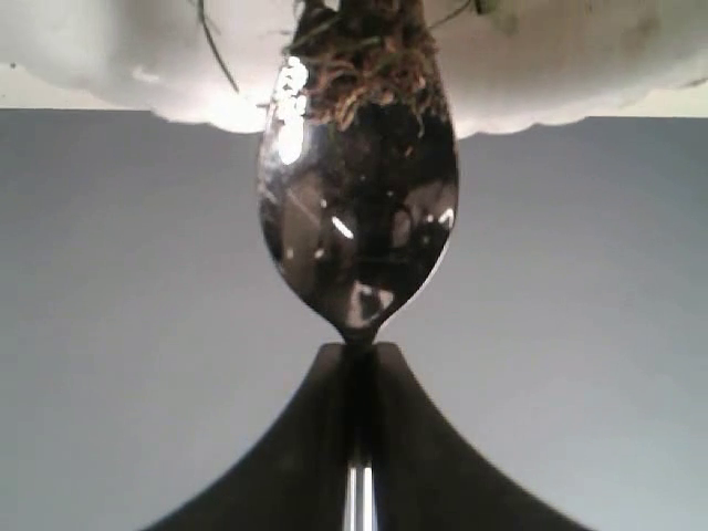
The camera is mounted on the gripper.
Based on this photo, what's the distance between the spoon at pixel column 357, row 211 and point column 83, row 159? 0.673 m
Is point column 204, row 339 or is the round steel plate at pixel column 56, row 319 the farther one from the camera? I don't see a round steel plate.
Camera-to-point column 342, row 125 range? Its depth is about 0.102 m.
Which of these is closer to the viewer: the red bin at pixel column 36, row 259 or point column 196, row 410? I don't see the red bin anywhere in the frame.
